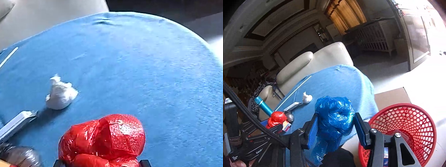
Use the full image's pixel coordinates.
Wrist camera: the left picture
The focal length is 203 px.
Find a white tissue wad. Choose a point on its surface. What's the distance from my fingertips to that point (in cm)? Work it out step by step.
Where the fingertips would meet: pixel (99, 166), depth ≈ 13.1 cm
White tissue wad: pixel (60, 92), depth ≈ 33.3 cm
Forward = object depth - fingertip depth = 33.3 - 13.1 = 20.2 cm
Right of the fingertips ≈ -6.5 cm
Down from the fingertips ≈ -7.0 cm
Distance = √(forward² + right² + down²) = √(20.2² + (-6.5)² + (-7.0)²) = 22.3 cm
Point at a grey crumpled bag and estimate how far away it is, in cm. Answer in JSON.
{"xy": [20, 156], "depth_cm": 26.0}
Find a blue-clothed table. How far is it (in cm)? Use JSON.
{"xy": [150, 71], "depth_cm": 33.3}
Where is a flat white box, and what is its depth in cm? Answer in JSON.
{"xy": [11, 129], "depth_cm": 32.6}
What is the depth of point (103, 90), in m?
0.348
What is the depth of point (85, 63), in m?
0.428
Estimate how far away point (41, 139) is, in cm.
32.9
